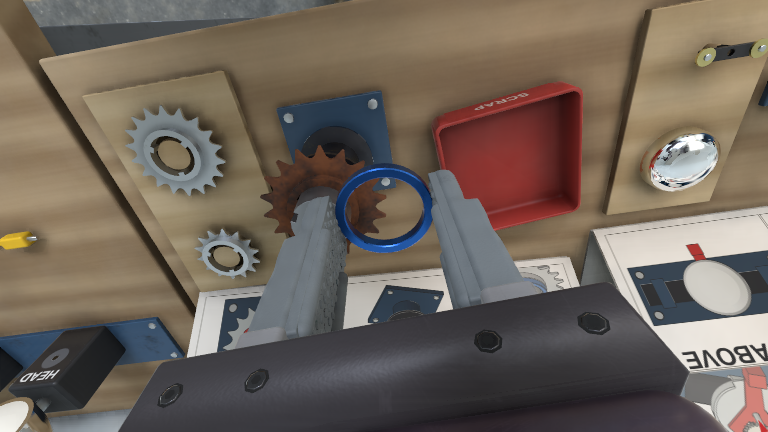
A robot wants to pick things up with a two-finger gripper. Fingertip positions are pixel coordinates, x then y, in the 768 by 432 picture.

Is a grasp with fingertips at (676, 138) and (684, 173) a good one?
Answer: No

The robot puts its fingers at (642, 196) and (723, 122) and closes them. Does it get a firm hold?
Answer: Yes

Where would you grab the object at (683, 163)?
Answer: [[640, 194], [712, 117]]

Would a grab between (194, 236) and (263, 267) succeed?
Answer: Yes

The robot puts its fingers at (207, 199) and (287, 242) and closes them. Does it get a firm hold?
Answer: No

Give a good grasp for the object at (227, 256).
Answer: [[192, 227], [270, 265]]

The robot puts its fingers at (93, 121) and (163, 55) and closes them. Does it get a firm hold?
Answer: No

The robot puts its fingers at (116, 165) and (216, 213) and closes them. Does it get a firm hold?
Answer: No

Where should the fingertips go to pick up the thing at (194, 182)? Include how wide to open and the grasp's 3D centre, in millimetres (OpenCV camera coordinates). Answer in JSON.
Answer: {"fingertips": [[136, 105], [219, 189]], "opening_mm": 90, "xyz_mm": [-176, -57, 289]}

